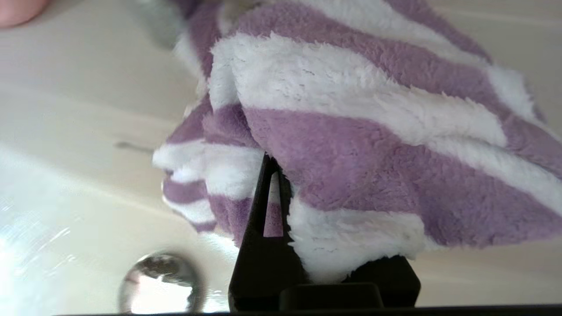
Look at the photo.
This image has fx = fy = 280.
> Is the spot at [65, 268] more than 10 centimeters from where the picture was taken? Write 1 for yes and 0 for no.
1
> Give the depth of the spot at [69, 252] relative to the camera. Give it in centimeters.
Roughly 24.2 centimeters from the viewpoint.
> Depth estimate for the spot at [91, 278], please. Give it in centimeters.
Around 23.6 centimeters.
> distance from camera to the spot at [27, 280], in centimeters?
Somewhere near 23.7 centimeters.
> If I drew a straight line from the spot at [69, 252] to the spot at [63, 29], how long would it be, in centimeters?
Around 18.3 centimeters.
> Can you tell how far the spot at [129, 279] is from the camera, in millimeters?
I'd say 231 millimeters.
